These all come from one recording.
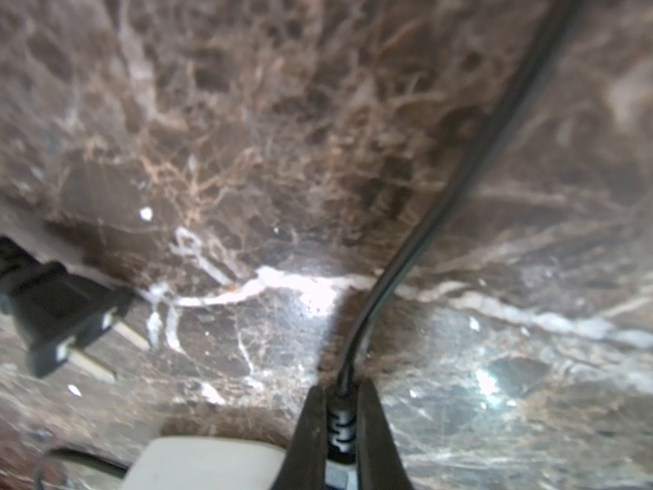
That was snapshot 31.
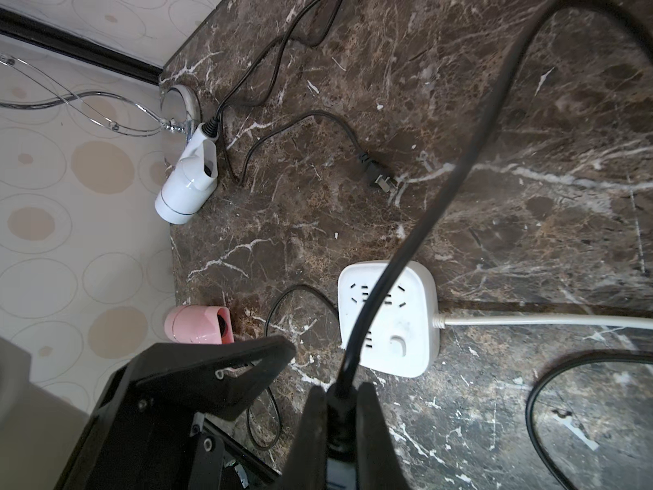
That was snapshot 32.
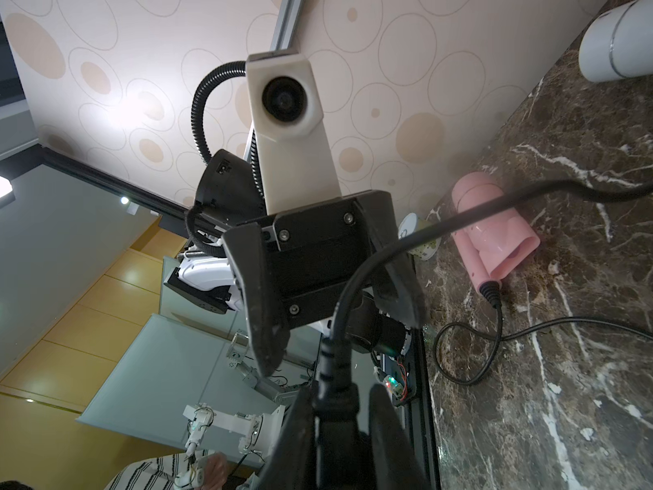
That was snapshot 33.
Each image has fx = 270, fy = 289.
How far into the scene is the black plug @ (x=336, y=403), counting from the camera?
From the viewpoint of this photo, the black plug @ (x=336, y=403) is 79 mm away.

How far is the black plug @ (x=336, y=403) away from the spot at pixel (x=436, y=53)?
Straight-line distance, the black plug @ (x=336, y=403) to the spot at pixel (x=436, y=53): 578 mm.

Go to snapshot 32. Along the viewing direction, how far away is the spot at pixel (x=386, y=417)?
The spot at pixel (x=386, y=417) sits 294 mm from the camera.

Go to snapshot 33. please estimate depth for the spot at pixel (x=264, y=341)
The spot at pixel (x=264, y=341) has a depth from the camera of 99 mm.

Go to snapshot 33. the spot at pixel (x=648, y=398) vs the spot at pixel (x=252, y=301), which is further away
Checking the spot at pixel (x=648, y=398) against the spot at pixel (x=252, y=301), the farther from the camera turns out to be the spot at pixel (x=648, y=398).

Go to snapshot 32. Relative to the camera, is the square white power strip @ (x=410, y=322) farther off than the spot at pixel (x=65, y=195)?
no

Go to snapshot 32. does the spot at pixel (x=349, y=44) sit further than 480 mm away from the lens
no

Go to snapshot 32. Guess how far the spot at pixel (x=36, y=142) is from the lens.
Relative to the camera, the spot at pixel (x=36, y=142) sits at a depth of 549 mm.

